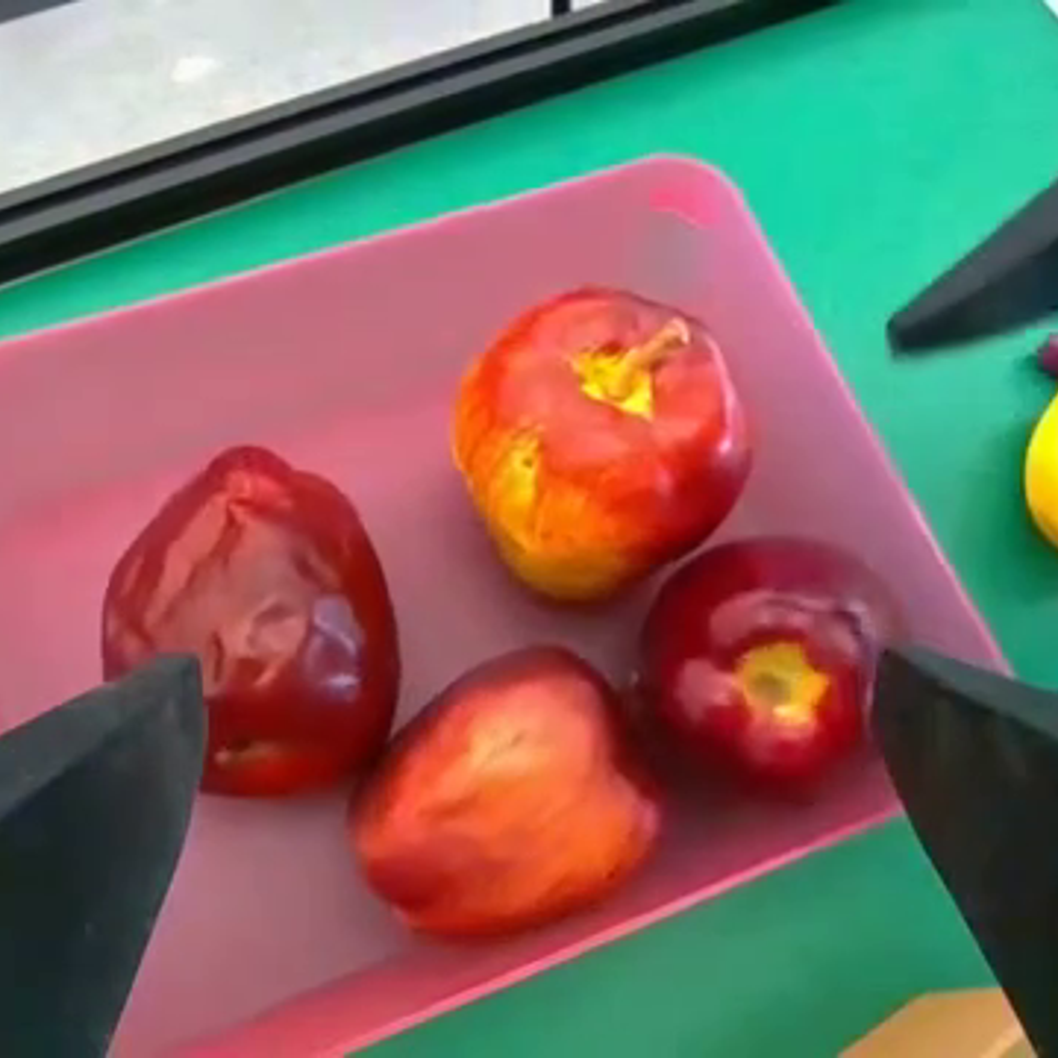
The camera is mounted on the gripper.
Is one of the red fruits's width bigger than 0.2m? Return a boolean.
Answer:
False
How far away from the viewer does the red fruits sit (m)?
Answer:
0.23
